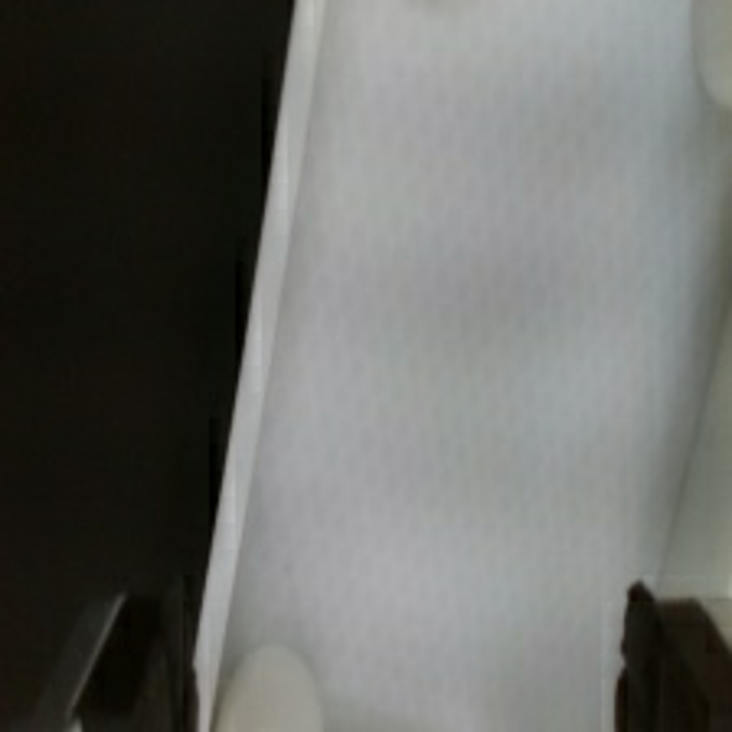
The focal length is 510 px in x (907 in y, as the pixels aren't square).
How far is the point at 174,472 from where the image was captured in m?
0.158

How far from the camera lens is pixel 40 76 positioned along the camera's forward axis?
13.9cm

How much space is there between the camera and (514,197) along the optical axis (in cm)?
16.0

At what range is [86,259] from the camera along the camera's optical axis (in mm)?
147

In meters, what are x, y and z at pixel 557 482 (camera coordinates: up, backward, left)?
(-0.023, -0.175, -0.063)

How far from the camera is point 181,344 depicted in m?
0.153

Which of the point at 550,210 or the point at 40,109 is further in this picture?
the point at 550,210

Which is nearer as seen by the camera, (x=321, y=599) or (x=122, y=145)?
(x=122, y=145)

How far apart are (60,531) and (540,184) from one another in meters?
0.157

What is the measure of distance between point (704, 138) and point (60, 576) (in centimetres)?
21.5

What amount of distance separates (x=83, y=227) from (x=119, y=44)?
0.030 meters

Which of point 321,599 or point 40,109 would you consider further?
point 321,599

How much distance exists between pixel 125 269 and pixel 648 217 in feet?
0.529

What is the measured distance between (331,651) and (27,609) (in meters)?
0.093

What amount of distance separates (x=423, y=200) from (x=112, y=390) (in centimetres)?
9.7

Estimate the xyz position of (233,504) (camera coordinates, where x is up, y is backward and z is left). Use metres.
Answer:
(-0.023, -0.144, 0.038)

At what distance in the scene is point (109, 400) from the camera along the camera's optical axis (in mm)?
153

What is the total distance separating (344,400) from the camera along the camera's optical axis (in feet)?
0.526

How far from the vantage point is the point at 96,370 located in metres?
0.151

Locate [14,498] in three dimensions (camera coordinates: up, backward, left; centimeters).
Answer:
(-2.3, -15.2, 10.5)

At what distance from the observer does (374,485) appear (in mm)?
165
